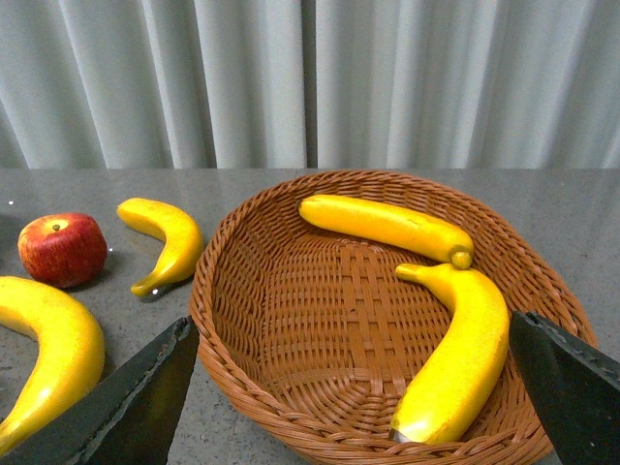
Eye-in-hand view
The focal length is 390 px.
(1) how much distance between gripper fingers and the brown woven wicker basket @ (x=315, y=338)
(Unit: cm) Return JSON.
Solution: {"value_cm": 20.3}
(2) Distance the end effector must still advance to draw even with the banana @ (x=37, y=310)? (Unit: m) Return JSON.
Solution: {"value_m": 0.148}
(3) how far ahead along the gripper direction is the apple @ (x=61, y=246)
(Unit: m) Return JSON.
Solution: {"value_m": 0.217}
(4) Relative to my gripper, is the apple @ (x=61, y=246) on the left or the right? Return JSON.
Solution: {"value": "left"}
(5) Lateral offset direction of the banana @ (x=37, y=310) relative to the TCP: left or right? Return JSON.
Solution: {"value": "left"}
